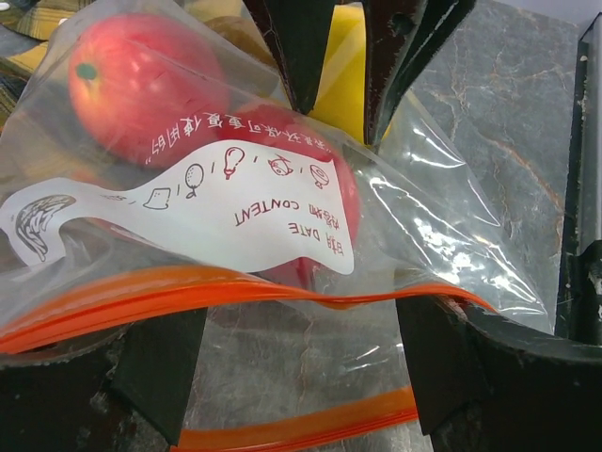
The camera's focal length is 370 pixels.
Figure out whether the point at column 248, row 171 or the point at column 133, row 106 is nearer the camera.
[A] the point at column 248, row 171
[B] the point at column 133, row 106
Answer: A
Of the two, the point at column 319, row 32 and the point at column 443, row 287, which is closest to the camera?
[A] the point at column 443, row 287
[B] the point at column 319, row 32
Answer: A
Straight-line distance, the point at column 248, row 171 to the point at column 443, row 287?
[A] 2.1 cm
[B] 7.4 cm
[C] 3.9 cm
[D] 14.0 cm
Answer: B
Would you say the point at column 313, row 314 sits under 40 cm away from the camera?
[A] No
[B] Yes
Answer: B
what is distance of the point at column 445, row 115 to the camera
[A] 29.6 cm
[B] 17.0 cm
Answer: A
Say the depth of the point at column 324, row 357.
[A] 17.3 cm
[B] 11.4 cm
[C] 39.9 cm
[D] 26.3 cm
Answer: A
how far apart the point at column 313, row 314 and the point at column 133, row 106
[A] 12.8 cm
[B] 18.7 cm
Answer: A
